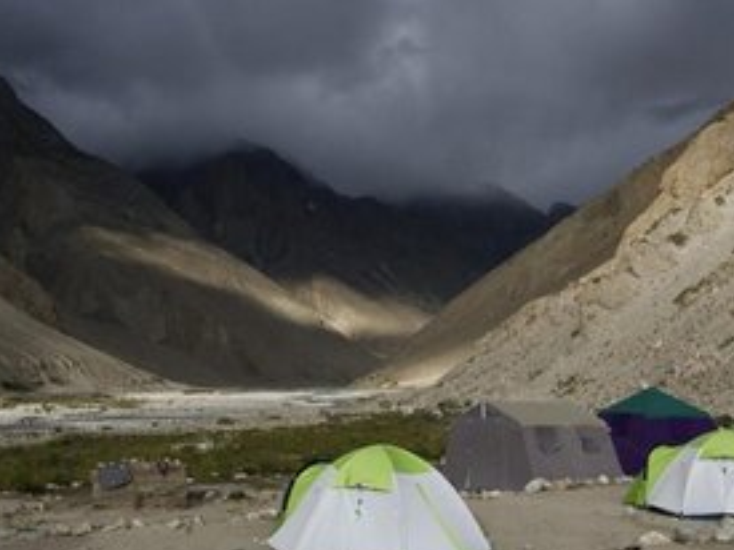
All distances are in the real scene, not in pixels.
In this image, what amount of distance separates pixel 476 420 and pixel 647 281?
39.9 metres

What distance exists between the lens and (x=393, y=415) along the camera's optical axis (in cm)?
5731

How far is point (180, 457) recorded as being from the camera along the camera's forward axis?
32.2 meters

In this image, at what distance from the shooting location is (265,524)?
58.3ft

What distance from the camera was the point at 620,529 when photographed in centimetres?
1715

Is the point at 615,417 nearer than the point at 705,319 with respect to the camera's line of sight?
Yes

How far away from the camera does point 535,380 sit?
191ft

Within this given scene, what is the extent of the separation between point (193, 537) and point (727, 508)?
330 inches

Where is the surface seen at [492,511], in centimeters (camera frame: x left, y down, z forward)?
(-218, 411, 1915)

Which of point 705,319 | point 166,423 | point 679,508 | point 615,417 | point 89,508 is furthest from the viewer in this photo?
point 166,423

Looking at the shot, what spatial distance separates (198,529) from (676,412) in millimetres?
12944

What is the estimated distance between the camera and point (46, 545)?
1580 cm

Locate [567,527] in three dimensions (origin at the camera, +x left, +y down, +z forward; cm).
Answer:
(-317, 398, 1744)

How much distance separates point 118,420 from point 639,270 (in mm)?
31294

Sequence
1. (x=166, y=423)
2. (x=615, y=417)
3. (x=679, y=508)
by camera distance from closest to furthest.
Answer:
(x=679, y=508)
(x=615, y=417)
(x=166, y=423)

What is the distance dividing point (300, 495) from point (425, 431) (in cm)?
2612

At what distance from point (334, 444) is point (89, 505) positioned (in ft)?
52.1

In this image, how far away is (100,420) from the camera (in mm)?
61968

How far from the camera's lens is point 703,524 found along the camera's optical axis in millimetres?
17322

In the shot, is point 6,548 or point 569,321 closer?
point 6,548

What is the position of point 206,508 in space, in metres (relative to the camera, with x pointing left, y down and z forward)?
(3.07, 4.44, 20.67)

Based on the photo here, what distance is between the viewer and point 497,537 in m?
16.4

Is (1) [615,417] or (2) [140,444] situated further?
(2) [140,444]
